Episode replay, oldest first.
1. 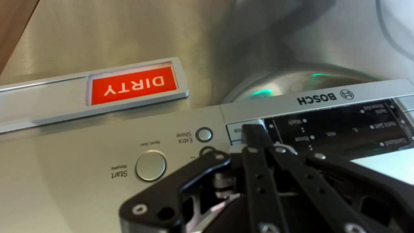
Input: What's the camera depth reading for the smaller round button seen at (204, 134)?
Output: 181mm
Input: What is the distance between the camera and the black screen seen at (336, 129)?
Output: 188mm
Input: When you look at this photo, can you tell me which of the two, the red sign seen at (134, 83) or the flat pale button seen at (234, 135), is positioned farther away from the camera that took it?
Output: the red sign
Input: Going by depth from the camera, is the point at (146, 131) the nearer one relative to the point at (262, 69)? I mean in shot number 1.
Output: yep
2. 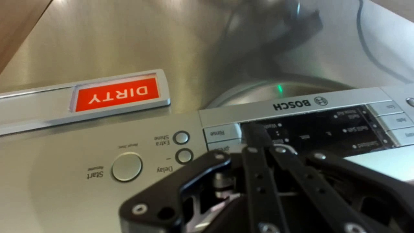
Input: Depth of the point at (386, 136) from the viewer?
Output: 196mm
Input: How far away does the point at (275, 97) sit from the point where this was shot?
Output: 241mm
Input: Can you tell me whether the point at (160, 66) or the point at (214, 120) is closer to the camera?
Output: the point at (214, 120)
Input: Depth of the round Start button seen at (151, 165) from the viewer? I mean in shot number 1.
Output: 167mm
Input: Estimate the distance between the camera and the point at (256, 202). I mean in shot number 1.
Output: 80mm
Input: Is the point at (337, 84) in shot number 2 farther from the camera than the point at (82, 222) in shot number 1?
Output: yep
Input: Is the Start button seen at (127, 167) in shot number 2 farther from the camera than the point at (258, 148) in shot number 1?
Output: yep
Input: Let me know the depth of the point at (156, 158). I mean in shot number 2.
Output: 174mm
